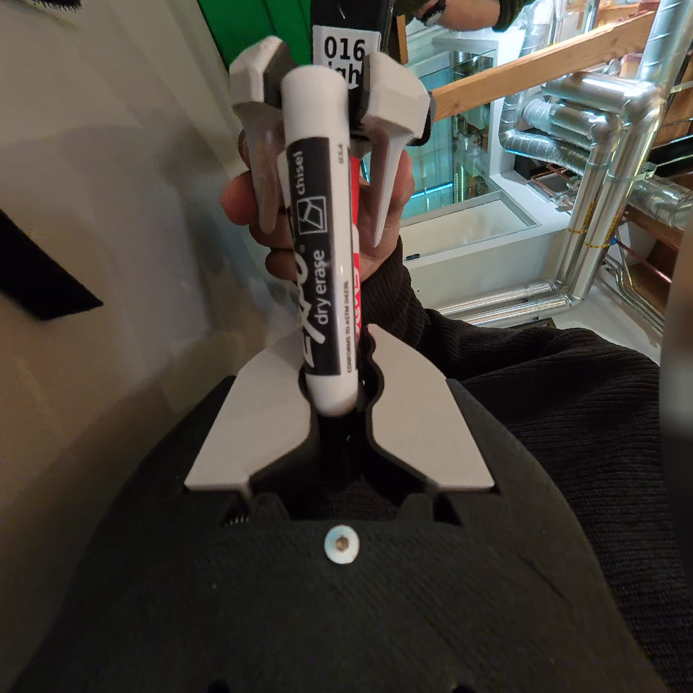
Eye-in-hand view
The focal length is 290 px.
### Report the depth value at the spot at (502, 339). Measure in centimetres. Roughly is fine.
About 36 centimetres from the camera.

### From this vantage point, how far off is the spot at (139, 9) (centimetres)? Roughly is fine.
Somewhere near 16 centimetres.

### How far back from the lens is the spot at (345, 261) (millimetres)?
Roughly 86 millimetres.

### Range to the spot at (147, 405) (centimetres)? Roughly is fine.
Looks like 11 centimetres.

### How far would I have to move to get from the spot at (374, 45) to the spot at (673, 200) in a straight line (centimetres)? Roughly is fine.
About 284 centimetres, straight-line.

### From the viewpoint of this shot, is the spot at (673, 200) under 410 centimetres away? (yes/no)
Yes

